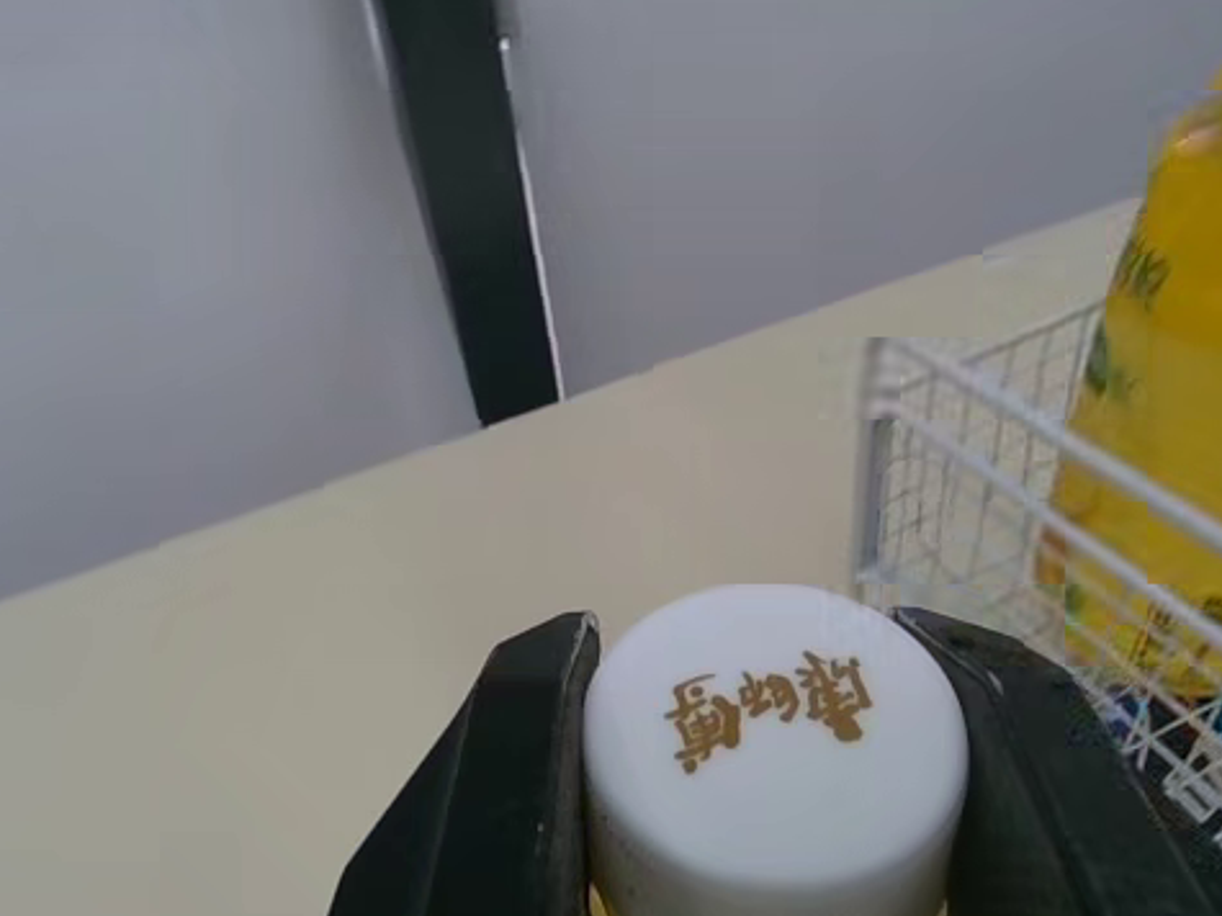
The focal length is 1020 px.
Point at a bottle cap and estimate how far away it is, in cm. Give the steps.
Pixel: (775, 737)
Endpoints: (587, 797), (960, 797)
Size in the image = 960 - 587 = 373 px
Real size ≈ 2.8 cm
Distance = focal length × real size / size in the image = 1020 × 2.8 / 373 = 7.7 cm
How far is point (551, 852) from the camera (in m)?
0.064
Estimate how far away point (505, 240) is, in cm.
70.3
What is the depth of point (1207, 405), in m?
0.196
